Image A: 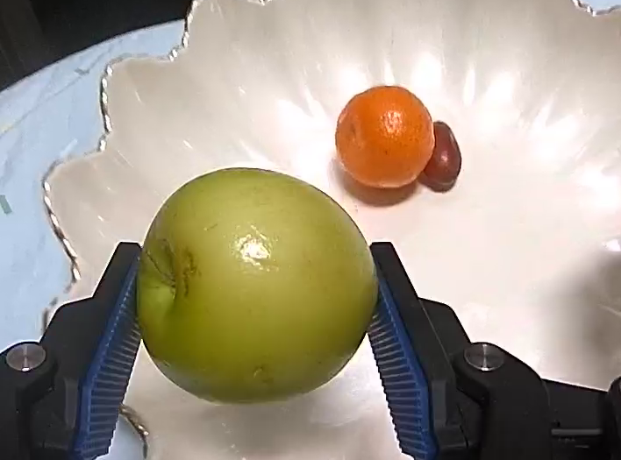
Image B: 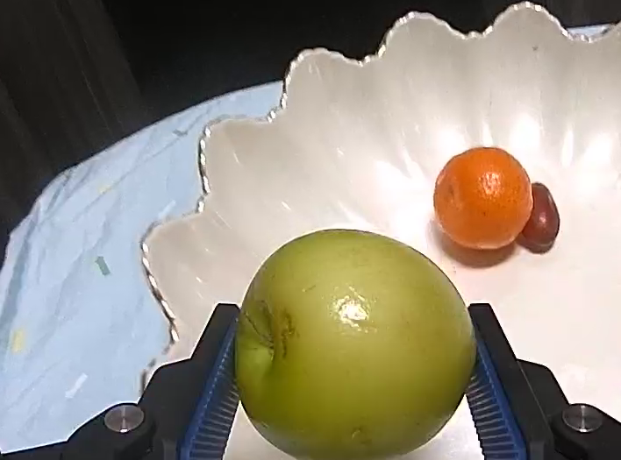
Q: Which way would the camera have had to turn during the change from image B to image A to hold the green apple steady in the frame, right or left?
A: left
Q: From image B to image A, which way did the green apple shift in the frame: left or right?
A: left
